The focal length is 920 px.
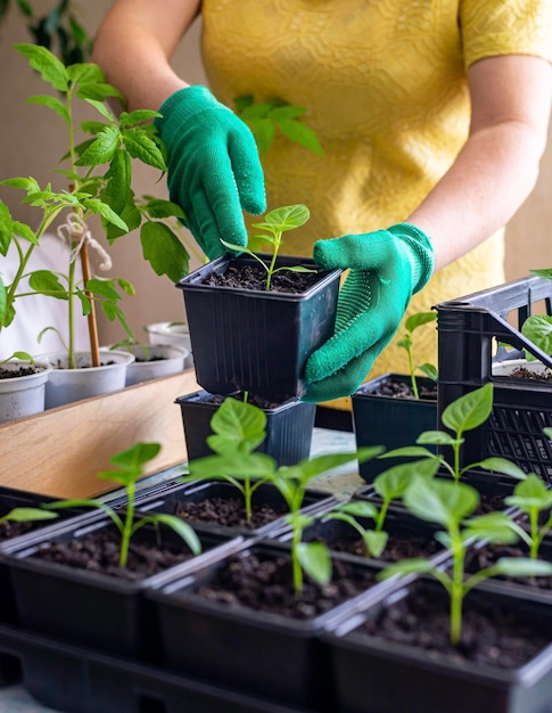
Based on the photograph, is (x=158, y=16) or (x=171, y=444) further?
(x=158, y=16)

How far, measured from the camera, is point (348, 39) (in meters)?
1.41

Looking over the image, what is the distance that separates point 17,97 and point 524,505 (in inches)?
124

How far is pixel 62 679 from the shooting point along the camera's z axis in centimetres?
65

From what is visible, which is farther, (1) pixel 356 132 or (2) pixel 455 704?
(1) pixel 356 132

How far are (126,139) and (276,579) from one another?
0.61 metres

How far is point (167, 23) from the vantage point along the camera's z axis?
4.96ft

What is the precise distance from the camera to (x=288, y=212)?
925mm

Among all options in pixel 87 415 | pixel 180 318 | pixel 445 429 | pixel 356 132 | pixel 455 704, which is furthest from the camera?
pixel 180 318

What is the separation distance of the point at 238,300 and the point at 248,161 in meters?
0.31

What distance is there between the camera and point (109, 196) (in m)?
1.13

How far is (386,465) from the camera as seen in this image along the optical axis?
1.08m

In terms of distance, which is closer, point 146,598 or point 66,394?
point 146,598

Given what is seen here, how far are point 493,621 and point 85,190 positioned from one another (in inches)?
41.1

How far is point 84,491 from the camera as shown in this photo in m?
1.16

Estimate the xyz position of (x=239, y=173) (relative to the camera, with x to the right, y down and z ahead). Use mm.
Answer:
(-45, -223, 1128)

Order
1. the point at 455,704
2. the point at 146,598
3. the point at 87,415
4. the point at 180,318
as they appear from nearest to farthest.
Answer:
1. the point at 455,704
2. the point at 146,598
3. the point at 87,415
4. the point at 180,318

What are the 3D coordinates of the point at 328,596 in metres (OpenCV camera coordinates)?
(0.04, 0.16, 0.63)

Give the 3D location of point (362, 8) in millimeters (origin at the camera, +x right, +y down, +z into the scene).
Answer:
(132, -532, 1412)

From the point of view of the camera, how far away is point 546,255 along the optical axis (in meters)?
2.51

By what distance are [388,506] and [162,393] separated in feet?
1.84

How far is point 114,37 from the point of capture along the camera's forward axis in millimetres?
1442

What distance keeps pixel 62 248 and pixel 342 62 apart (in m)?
0.79
